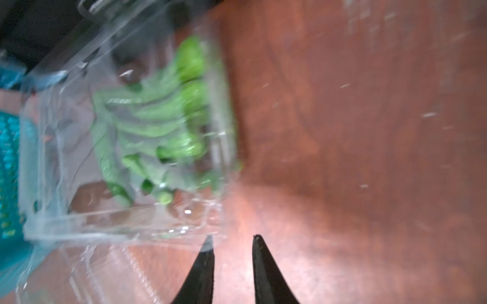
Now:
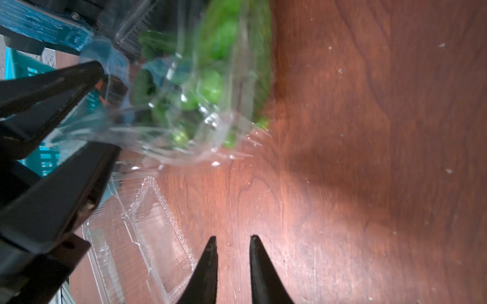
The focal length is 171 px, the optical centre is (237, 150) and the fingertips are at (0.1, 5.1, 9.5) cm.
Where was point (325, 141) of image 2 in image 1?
[271, 166]
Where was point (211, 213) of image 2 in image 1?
[174, 249]
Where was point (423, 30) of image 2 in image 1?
[331, 74]
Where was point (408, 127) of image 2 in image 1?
[331, 151]
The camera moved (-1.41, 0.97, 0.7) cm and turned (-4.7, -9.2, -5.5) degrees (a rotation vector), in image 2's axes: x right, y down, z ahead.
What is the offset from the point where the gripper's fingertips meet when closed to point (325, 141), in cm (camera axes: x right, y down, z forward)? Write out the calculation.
Match in image 1: (271, 166)
Lens distortion: small
Corrected for the turn = (271, 166) rotated by (4.7, 9.2, 5.5) degrees = (299, 157)
Shift in x = 299 - 325 = -26 px
Pixels from centre = 299 - 237 = 62 px
Depth = (focal length · move right - pixels from centre · move ahead) / shift = (171 · (-1.41) - 62 · 0.7) / (-26) = (-241.11 - 43.4) / (-26) = -284.51 / (-26) = 10.9 cm
Right of the camera = (x - centre x) · depth / focal length = (325 - 237) · 10.9 / 171 = 5.6 cm
Down from the camera = (y - centre y) · depth / focal length = (141 - 150) · 10.9 / 171 = -0.6 cm
From the fingertips = (right, down, depth) - fingertips = (5.6, -0.6, 10.9) - (0.1, 5.1, 9.5) = (5.5, -5.7, 1.4) cm
If I closed now, would that point be between the fingertips? no
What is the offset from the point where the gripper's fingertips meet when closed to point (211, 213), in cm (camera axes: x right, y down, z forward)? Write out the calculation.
Match in image 1: (174, 249)
Lens distortion: small
Corrected for the turn = (174, 249) rotated by (4.7, 9.2, 5.5) degrees = (198, 222)
Shift in x = 198 - 211 = -13 px
Pixels from centre = 198 - 237 = -39 px
Depth = (focal length · move right - pixels from centre · move ahead) / shift = (171 · (-1.41) - (-39) · 0.7) / (-13) = (-241.11 - (-27.3)) / (-13) = -213.81 / (-13) = 16.4 cm
Right of the camera ≈ -2.6 cm
Down from the camera ≈ 5.7 cm
From the fingertips = (right, down, depth) - fingertips = (-2.6, 5.7, 16.4) - (0.1, 5.1, 9.5) = (-2.7, 0.6, 6.9) cm
If I closed now, would that point be between the fingertips? no
